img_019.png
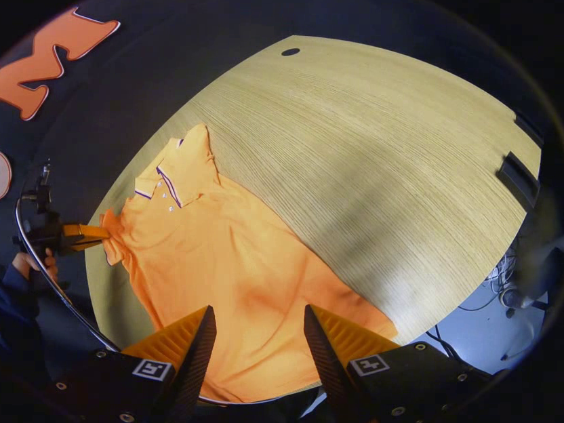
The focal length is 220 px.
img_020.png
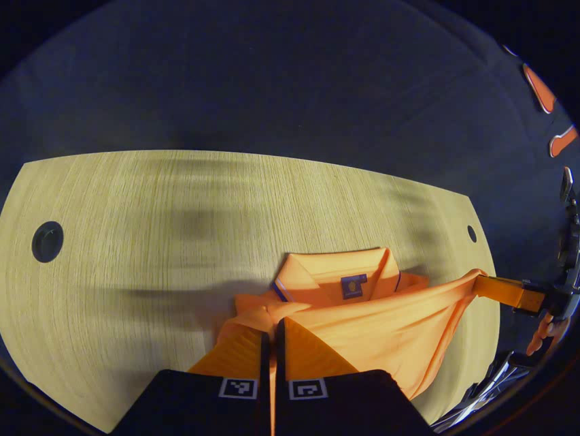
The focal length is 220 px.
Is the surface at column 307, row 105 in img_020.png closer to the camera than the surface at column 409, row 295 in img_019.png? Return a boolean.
False
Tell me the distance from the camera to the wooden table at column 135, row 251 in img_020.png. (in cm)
18.8 cm.
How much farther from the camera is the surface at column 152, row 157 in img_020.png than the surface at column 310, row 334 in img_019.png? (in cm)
11.9 cm.
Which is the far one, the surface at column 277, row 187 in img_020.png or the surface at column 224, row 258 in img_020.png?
The surface at column 277, row 187 in img_020.png.
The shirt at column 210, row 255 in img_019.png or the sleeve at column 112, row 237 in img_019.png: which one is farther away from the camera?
The sleeve.
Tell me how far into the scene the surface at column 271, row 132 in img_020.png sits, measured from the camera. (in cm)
25.4 cm.
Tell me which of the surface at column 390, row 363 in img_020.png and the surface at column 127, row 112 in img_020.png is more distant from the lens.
The surface at column 390, row 363 in img_020.png.
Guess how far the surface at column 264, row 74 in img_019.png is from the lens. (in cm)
42.1 cm.
